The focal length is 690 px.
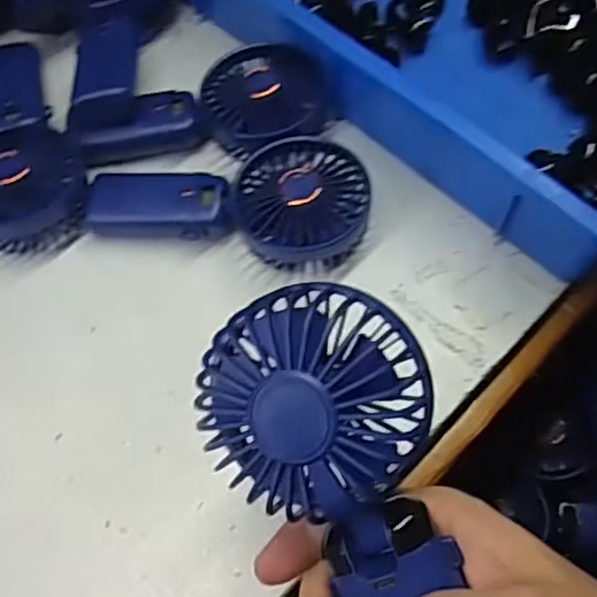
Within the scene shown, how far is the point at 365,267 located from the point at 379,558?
23.2 cm

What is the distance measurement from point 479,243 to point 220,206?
0.567 ft

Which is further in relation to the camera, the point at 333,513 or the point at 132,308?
the point at 132,308

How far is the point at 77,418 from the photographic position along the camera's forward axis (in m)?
0.402

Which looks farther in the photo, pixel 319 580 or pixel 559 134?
pixel 559 134

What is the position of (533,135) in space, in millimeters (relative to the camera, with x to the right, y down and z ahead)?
(162, -113, 475)

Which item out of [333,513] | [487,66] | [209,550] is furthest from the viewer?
[487,66]

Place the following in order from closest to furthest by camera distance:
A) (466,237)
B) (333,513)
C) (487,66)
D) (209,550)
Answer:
1. (333,513)
2. (209,550)
3. (466,237)
4. (487,66)

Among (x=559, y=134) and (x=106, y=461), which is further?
(x=559, y=134)

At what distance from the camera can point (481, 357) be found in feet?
1.374

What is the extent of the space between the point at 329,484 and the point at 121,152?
320 millimetres

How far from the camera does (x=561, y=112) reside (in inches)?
19.35

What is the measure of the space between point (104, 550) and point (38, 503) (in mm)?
46

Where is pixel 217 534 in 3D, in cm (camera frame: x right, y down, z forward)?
(-4.3, 12.6, 36.9)

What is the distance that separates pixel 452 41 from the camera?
526 millimetres

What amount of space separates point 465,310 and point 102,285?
23.3 centimetres

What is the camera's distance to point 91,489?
0.383 m

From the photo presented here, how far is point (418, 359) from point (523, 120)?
0.298m

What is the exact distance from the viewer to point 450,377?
413 millimetres

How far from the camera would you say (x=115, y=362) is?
41.9 cm

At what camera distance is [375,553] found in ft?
0.809

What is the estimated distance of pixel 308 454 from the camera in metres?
0.238

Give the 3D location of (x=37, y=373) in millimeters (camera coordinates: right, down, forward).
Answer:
(-160, 46, 416)
